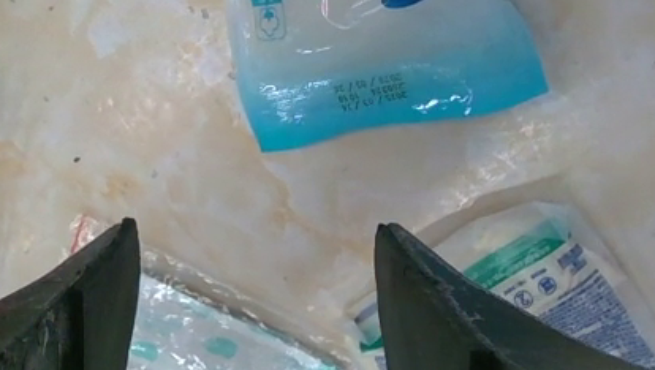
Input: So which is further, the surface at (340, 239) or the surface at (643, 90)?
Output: the surface at (340, 239)
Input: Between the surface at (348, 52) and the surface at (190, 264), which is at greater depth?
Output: the surface at (190, 264)
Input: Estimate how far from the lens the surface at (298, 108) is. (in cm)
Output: approx. 21.5cm
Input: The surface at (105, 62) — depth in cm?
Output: approx. 23.0cm
